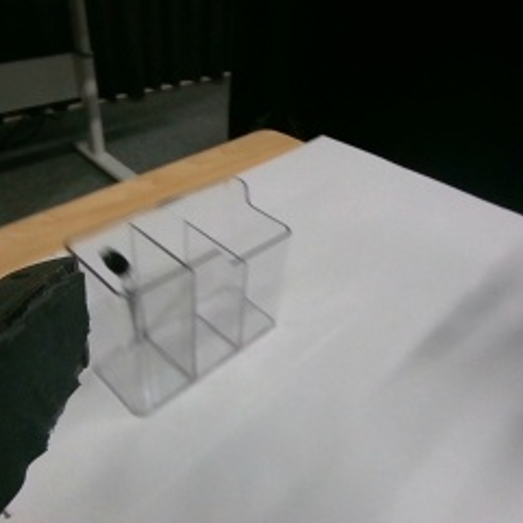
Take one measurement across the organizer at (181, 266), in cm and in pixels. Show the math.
Actual size ≈ 10.8 cm
Edge pixels: (157, 209), (215, 364)
Size in pixels = sqrt((215 - 157)^2 + (364 - 209)^2) = 165 px
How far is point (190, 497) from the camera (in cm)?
25.4
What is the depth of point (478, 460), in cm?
28.7
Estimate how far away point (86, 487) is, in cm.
25.3
